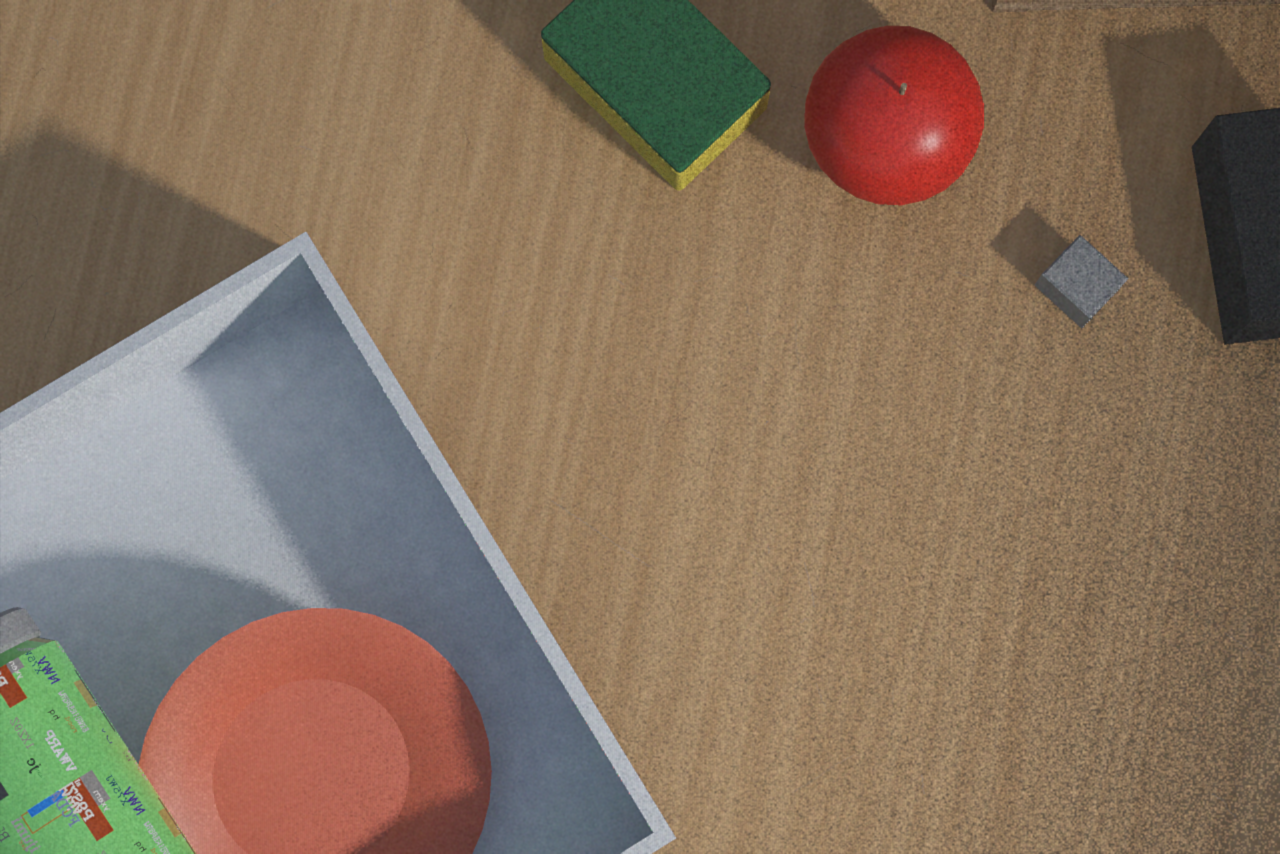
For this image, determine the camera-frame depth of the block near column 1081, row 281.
~1163 millimetres
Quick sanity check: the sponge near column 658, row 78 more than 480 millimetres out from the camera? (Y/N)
Y
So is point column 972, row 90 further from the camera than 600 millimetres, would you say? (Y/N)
Y
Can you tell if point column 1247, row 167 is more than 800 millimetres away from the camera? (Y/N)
Y
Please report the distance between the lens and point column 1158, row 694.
~1159 millimetres
